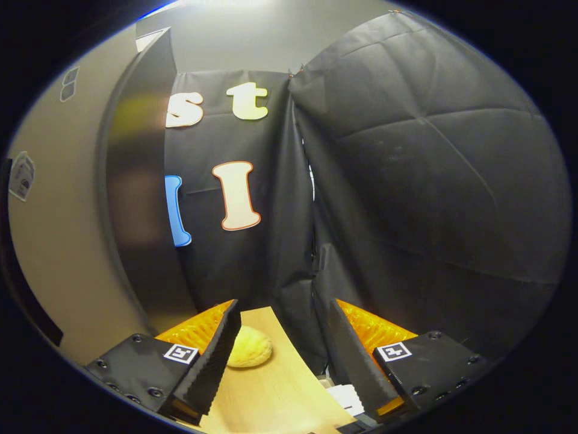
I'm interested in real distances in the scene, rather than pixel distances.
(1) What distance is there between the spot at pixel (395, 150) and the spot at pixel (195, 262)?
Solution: 793 mm.
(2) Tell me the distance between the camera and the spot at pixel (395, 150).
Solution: 398 mm.
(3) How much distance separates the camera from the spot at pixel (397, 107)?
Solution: 346 mm.
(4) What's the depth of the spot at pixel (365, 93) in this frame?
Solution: 422 mm.
